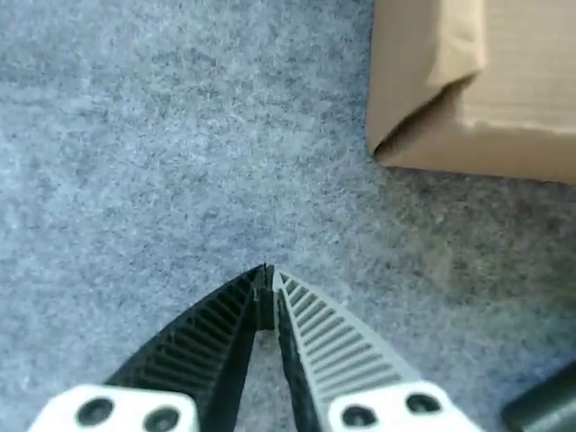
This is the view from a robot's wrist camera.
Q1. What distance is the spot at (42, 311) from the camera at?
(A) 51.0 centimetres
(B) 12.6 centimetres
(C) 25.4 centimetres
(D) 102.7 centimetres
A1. B

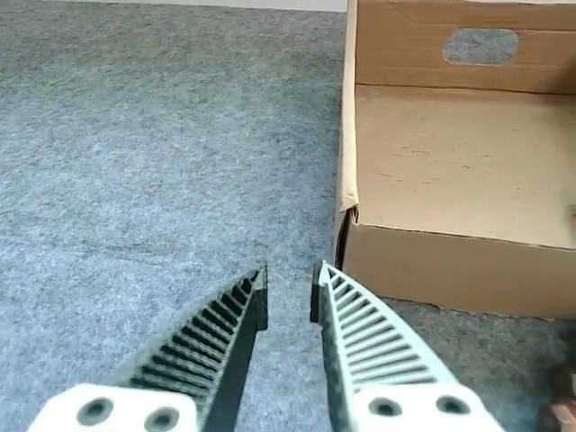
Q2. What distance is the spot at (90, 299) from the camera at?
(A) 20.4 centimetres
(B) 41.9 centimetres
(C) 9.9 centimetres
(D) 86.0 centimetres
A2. A

